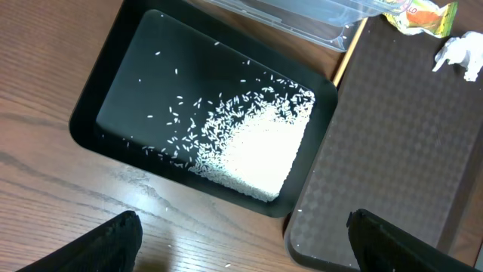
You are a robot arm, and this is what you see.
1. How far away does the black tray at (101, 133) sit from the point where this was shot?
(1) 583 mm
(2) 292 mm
(2) 292 mm
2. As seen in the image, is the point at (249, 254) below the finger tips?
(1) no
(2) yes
(2) yes
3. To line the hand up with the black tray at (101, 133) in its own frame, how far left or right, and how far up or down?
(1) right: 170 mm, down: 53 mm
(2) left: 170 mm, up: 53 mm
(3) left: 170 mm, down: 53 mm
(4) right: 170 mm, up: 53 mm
(3) left: 170 mm, down: 53 mm
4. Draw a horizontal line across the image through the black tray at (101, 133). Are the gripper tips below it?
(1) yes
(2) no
(1) yes
